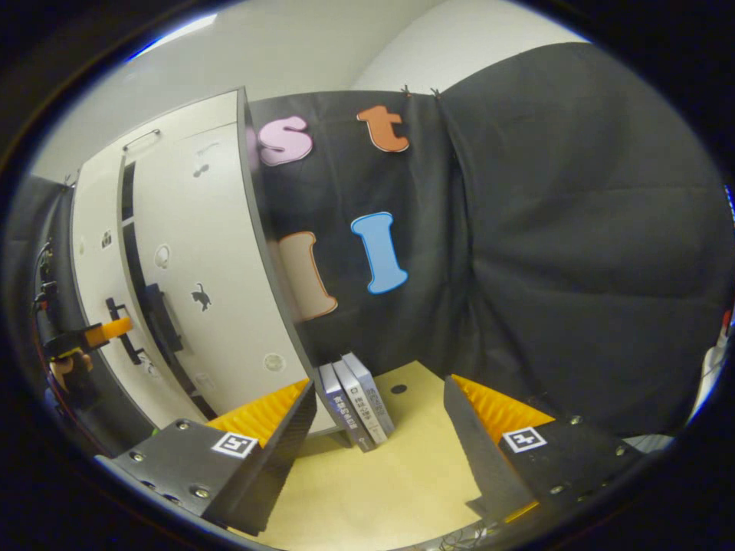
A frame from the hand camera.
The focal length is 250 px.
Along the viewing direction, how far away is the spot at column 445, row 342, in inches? The camera is 37.3 inches from the spot at column 445, row 342.
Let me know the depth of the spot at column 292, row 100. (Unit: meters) The camera is 0.736 meters from the spot at column 292, row 100.
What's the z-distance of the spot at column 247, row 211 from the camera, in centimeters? Estimated at 40.7 centimeters.
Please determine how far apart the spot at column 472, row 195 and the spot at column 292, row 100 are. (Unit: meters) Close to 0.857 meters.
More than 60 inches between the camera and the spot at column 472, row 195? no
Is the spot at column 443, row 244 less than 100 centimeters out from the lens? yes
